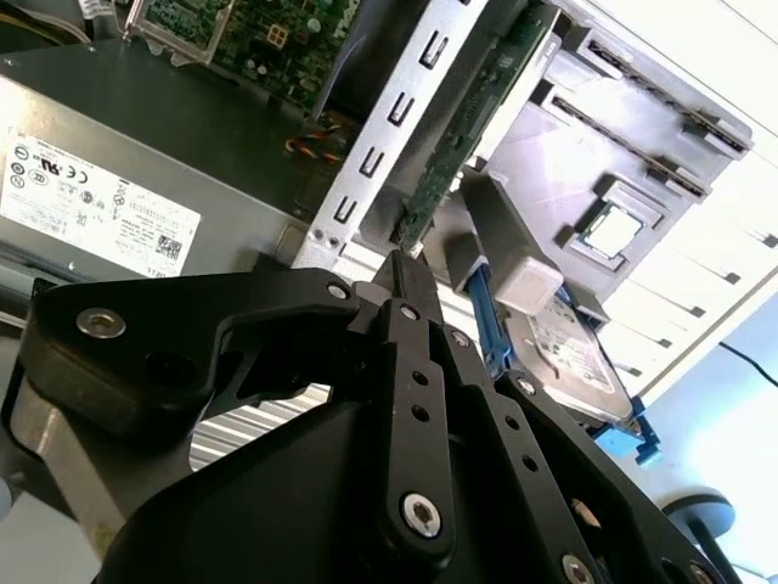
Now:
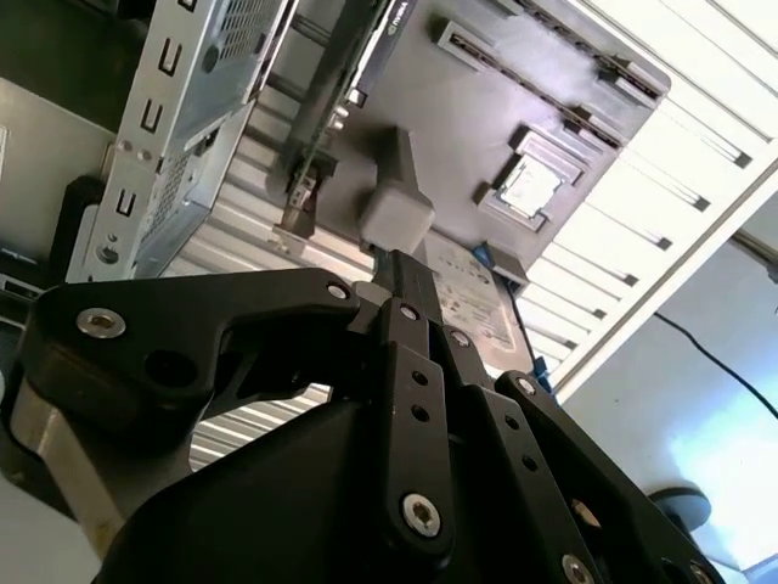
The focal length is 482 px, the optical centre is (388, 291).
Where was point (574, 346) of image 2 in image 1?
[639, 373]
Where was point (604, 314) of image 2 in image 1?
[670, 343]
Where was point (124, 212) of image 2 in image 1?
hidden
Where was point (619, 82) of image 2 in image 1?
[707, 137]
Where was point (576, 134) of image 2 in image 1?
[661, 183]
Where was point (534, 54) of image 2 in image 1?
[624, 110]
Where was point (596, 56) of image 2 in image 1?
[685, 114]
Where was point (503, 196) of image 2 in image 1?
[587, 239]
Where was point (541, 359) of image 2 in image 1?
[637, 398]
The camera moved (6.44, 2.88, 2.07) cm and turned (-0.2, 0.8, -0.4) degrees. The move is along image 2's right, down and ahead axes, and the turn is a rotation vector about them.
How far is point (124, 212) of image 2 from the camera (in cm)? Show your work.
Same point in image 1: hidden, so can't triangulate
Depth ≈ 18.9 cm
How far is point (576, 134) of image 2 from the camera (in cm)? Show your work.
Same point in image 1: (661, 183)
Lens distortion: small
Corrected for the turn = (661, 183) rotated by (0.2, -0.8, 0.4) degrees = (653, 184)
Disparity in x = 653 - 576 = 77 px
Pixels from centre = 653 - 388 = 265 px
Depth = (focal length * move right - pixels from centre * move ahead) / disparity = (482 * 6.44 - 265 * 2.07) / 77 = (3104.08 - 548.55) / 77 = 2555.53 / 77 = 33.2 cm
